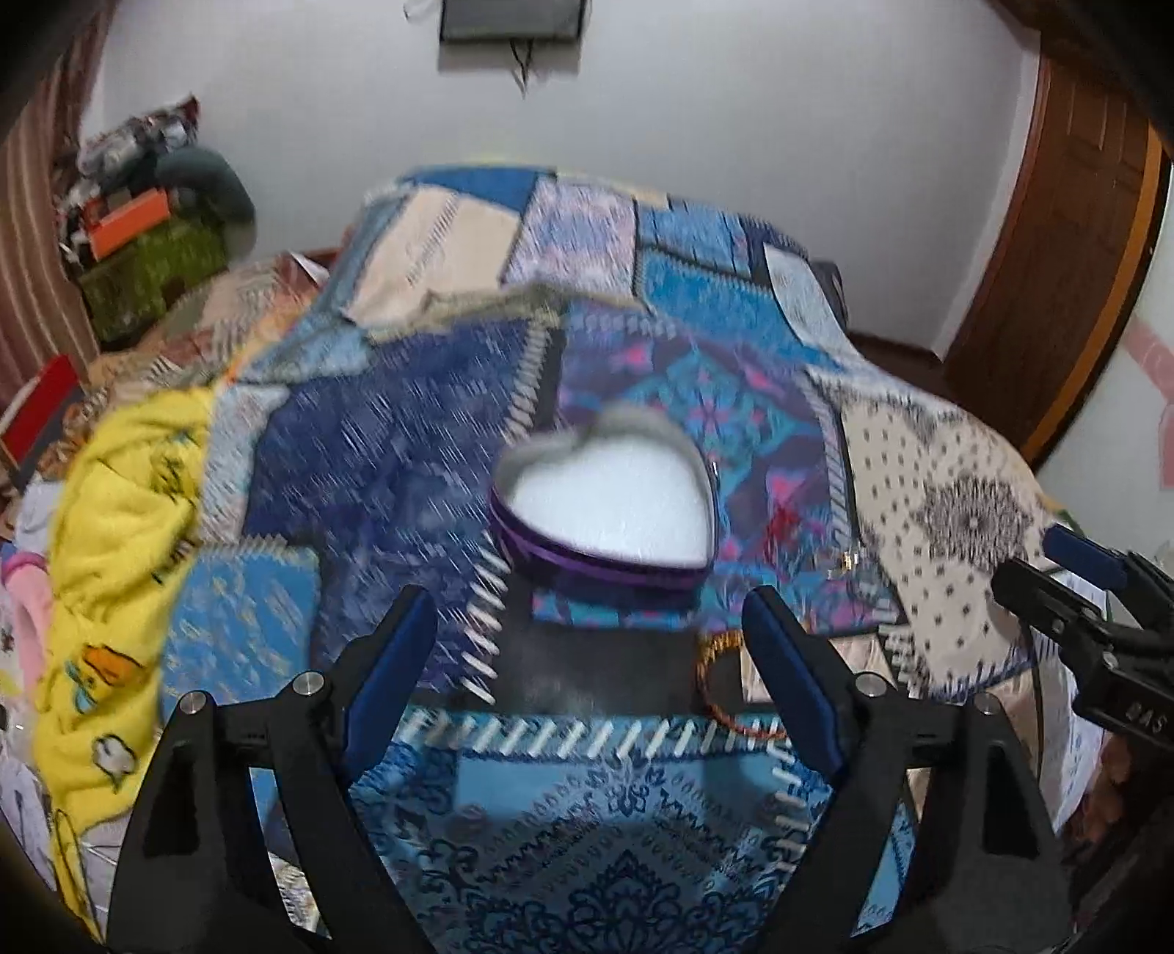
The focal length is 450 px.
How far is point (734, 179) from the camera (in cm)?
120.6
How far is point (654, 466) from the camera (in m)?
0.207
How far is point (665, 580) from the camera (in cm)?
16.6
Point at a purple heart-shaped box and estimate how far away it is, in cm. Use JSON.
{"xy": [580, 574], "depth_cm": 17.5}
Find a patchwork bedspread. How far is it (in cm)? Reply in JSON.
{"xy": [552, 796], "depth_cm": 12.4}
